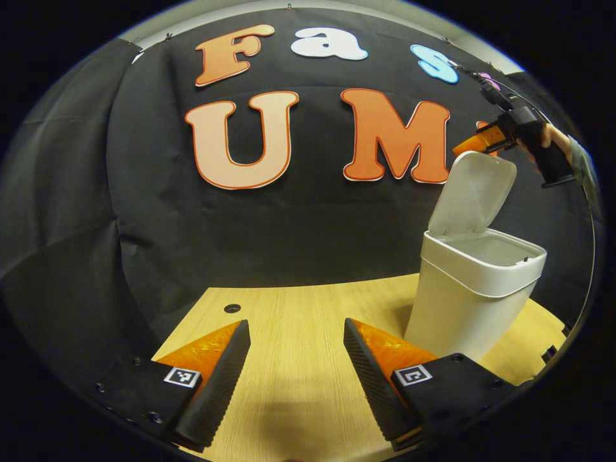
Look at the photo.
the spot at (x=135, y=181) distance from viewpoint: 14.0 inches.
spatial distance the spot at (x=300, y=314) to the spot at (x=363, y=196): 13.8 inches.
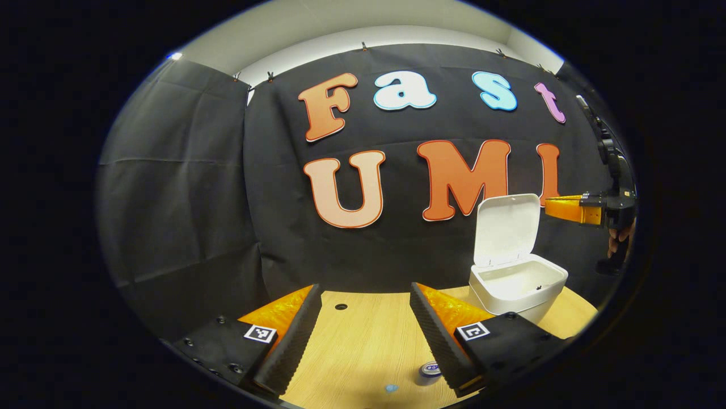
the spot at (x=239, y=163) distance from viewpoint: 26.4 inches.
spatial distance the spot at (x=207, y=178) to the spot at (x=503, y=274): 42.1 inches.
